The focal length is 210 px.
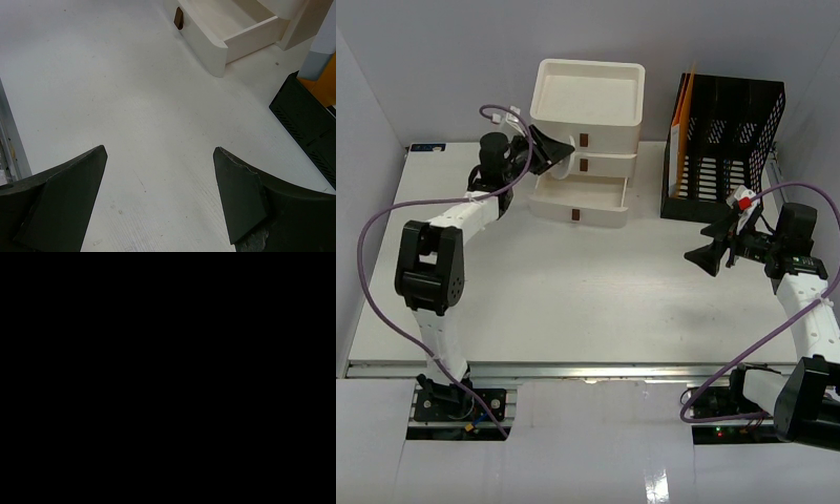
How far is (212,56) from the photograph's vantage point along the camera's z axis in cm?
35.2

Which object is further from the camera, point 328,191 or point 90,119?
point 90,119

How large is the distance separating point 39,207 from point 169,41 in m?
0.424

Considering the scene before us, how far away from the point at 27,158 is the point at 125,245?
0.780ft

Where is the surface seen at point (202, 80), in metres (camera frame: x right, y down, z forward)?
(0.065, -0.092, 0.386)

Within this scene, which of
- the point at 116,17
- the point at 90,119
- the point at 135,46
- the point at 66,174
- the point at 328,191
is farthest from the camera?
the point at 116,17

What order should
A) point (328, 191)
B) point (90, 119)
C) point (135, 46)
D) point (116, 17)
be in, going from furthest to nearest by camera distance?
point (116, 17)
point (135, 46)
point (90, 119)
point (328, 191)

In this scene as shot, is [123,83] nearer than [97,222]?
No

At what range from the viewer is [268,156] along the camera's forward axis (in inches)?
12.43

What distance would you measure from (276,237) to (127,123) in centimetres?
32.6

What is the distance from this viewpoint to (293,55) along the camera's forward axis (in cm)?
38.2

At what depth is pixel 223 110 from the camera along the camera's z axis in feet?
1.169

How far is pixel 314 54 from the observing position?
22.9 centimetres

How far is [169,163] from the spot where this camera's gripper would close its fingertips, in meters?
0.186

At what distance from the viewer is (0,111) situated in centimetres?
42.8

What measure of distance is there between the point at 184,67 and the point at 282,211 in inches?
14.63

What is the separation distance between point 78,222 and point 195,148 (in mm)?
249

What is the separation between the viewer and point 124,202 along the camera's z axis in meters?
0.315

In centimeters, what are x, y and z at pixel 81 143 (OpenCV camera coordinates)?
(-15.5, 2.5, 36.7)

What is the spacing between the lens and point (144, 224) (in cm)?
29.9

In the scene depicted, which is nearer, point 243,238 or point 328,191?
point 243,238

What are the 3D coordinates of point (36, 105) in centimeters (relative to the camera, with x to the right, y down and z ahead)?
(-26.8, -4.7, 41.4)

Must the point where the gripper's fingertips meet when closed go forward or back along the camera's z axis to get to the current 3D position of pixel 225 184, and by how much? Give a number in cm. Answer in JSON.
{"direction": "back", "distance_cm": 2.6}

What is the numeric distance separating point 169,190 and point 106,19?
1.398ft

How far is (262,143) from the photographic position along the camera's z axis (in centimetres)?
32.5

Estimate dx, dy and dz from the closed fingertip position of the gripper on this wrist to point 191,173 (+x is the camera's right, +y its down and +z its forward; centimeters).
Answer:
(4.2, 5.2, 17.1)

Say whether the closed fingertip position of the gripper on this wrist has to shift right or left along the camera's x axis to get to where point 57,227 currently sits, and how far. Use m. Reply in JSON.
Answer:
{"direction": "left", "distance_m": 0.040}
